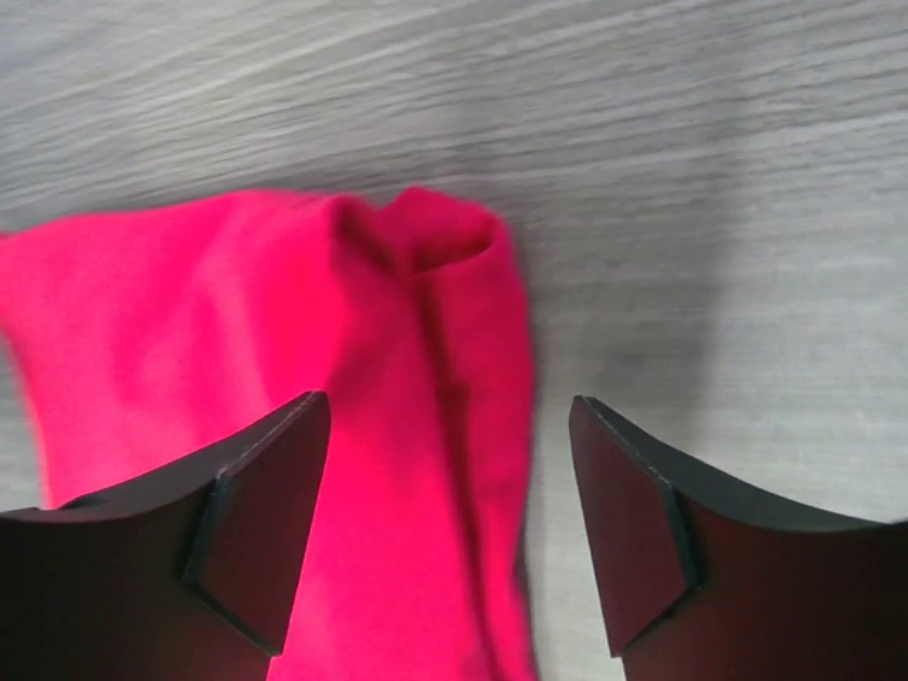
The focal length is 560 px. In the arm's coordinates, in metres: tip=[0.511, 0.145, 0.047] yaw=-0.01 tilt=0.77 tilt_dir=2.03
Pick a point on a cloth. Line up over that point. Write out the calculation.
Cloth: pixel (162, 327)
Where the gripper would land: (458, 398)
Error right in the image ~ -0.101 m
Error up in the image ~ 0.014 m
Image right, in the arm's axes = (cos(yaw), sin(yaw)) = (cos(-0.01), sin(-0.01)) = (1.000, -0.010)
Image up, in the arm's axes = (-sin(yaw), cos(yaw)) = (0.010, 1.000)
Move = error right * image right + error up * image up = -0.101 * (1.000, -0.010) + 0.014 * (0.010, 1.000) = (-0.101, 0.015) m
New position = tip + move = (0.511, 0.145) + (-0.101, 0.015) = (0.410, 0.160) m
Length of the move = sqrt((-0.101)**2 + 0.015**2) = 0.102 m
Lined up before the move (within 0.02 m)? 0.102 >= 0.02, so no
